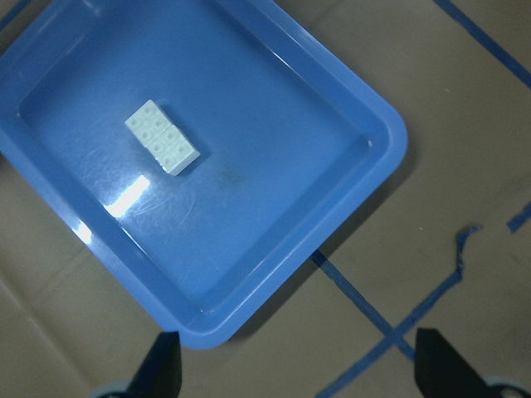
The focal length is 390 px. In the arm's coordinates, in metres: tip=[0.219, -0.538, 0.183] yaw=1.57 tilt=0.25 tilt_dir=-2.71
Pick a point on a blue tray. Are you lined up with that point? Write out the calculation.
Blue tray: at (297, 141)
Where the gripper would land: (304, 287)
Gap right in the picture ~ -0.002 m
Gap up in the picture ~ 0.132 m
Picture right, in the arm's axes = (cos(yaw), sin(yaw)) = (cos(1.57), sin(1.57)) = (0.001, 1.000)
Picture up, in the arm's axes = (-sin(yaw), cos(yaw)) = (-1.000, 0.001)
Move = gap right * picture right + gap up * picture up = -0.002 * (0.001, 1.000) + 0.132 * (-1.000, 0.001) = (-0.132, -0.002) m
Target = tip + move = (0.219, -0.538) + (-0.132, -0.002) = (0.087, -0.540) m
Distance to move = sqrt((-0.132)**2 + (-0.002)**2) = 0.132 m
Lined up (within 0.02 m)? 0.132 >= 0.02, so no
